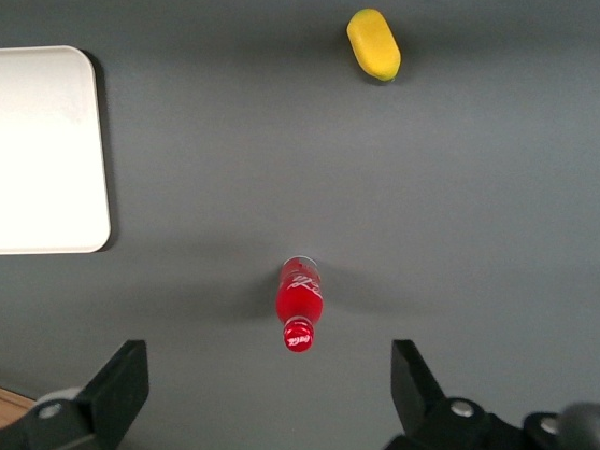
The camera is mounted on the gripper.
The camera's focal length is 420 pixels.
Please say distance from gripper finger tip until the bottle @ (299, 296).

About 28.1 cm from the bottle @ (299, 296).

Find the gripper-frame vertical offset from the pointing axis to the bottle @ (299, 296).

The gripper should go 7.7 cm down.

